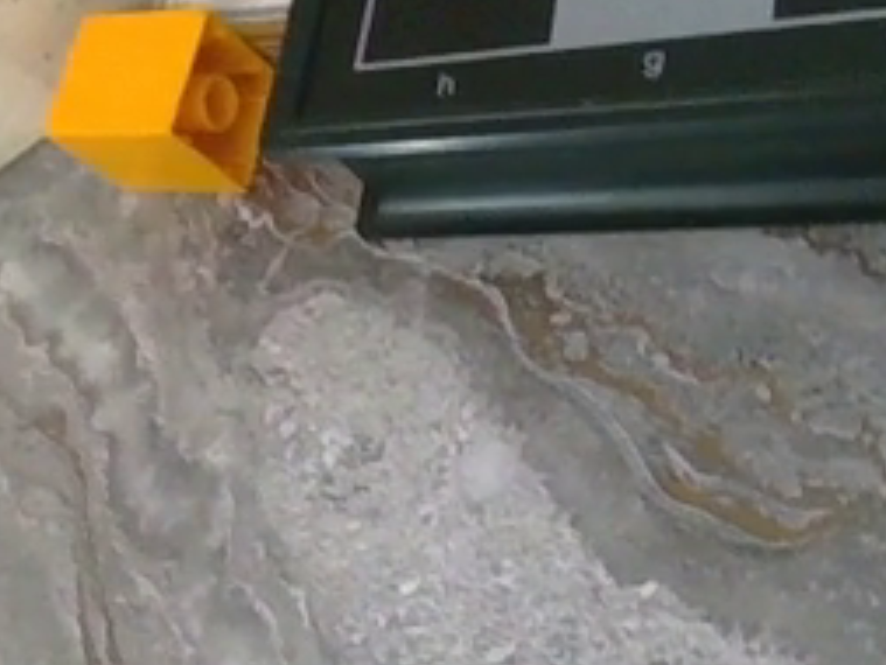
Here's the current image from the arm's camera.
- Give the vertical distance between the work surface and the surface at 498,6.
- It's 1.6 inches up.
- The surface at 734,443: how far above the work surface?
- It's 0.0 inches up.
